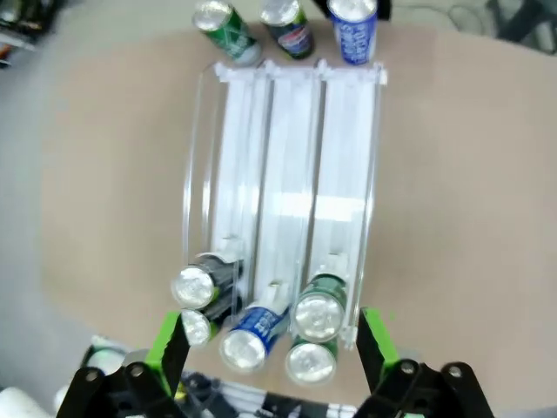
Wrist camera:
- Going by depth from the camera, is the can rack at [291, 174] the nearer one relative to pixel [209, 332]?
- No
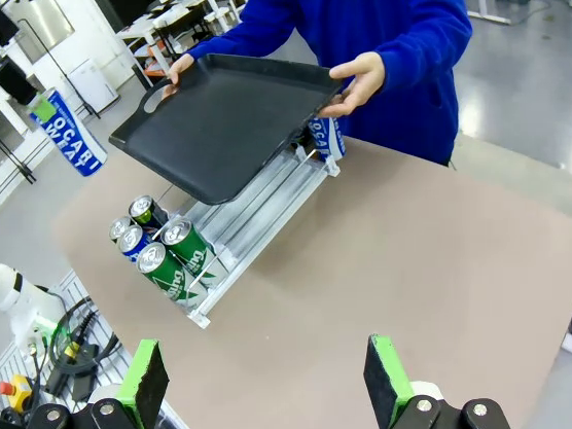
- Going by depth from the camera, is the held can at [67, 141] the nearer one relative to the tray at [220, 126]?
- Yes
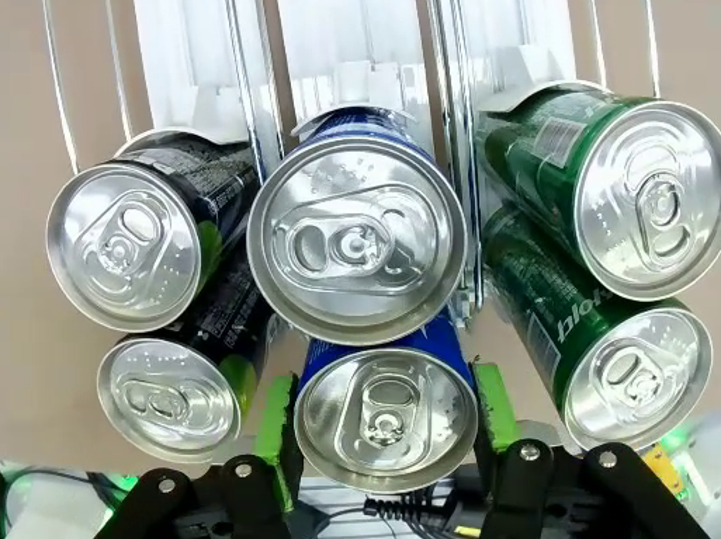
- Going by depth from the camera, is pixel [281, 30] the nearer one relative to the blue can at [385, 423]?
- No
